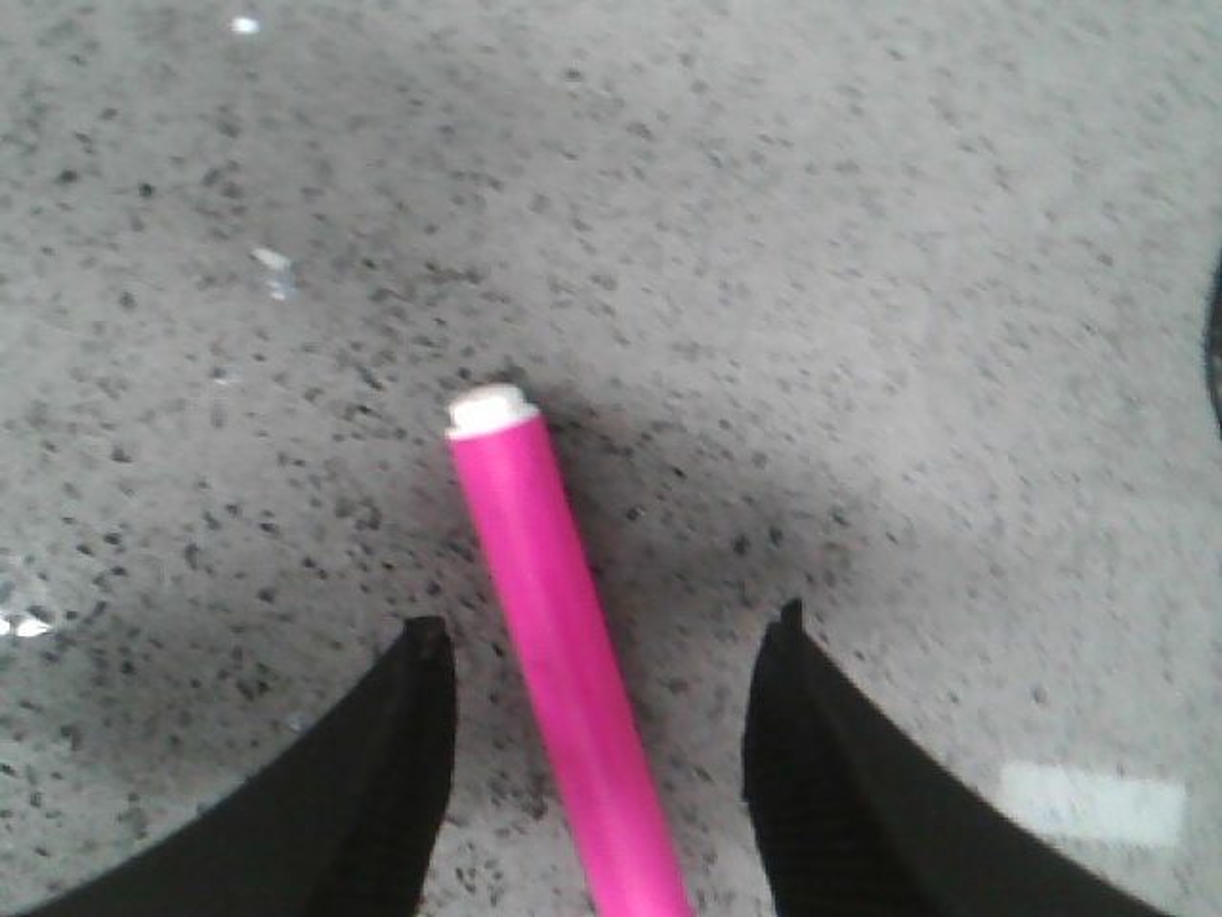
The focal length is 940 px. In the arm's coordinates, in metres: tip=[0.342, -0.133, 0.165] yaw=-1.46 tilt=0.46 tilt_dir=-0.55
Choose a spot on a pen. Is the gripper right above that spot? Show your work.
Pen: at (552, 629)
Going straight down, the gripper lands at: (533, 622)
Offset right in the picture ≈ 0.003 m
Offset up in the picture ≈ -0.001 m
Picture right, in the arm's axes = (cos(yaw), sin(yaw)) = (cos(-1.46), sin(-1.46)) = (0.111, -0.994)
Picture up, in the arm's axes = (-sin(yaw), cos(yaw)) = (0.994, 0.111)
Move = offset right × picture right + offset up × picture up = 0.003 × (0.111, -0.994) + (-0.001) × (0.994, 0.111) = (-0.001, -0.003) m
New position = tip + move = (0.342, -0.133) + (-0.001, -0.003) = (0.341, -0.136) m
Length of the move = √((-0.001)² + (-0.003)²) = 0.003 m
Lined up (within 0.02 m)? 0.003 < 0.02, so yes
